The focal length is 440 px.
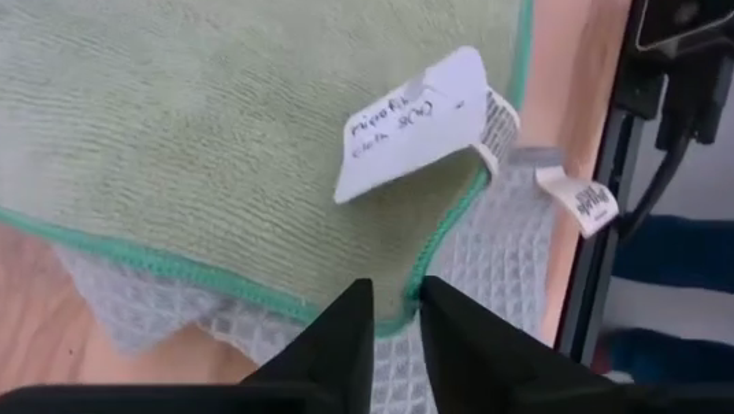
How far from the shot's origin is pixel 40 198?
140 millimetres

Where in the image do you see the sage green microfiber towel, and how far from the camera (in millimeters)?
[185, 106], 153 millimeters

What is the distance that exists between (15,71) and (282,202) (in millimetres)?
94

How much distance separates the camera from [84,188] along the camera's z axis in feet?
0.47

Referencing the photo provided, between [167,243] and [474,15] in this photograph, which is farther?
[474,15]

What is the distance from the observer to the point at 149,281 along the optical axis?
14.3 cm

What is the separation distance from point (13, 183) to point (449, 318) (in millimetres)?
144

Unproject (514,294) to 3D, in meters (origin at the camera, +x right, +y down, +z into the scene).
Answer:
(0.062, 0.037, 0.187)

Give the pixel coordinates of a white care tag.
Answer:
(421, 124)

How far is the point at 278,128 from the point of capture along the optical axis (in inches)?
6.38

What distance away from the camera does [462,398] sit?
0.246ft

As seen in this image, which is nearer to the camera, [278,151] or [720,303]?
[278,151]

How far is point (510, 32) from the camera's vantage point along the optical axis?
197 mm

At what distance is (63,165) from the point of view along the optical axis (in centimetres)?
14.1

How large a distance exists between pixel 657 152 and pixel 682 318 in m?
1.25

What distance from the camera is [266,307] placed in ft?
0.49

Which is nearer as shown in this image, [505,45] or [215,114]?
[215,114]

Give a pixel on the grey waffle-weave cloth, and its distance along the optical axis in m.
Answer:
[486,270], 0.184 m

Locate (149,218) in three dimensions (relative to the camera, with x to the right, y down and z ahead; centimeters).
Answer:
(-7.3, 0.4, 14.5)

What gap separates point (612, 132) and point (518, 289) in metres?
0.09
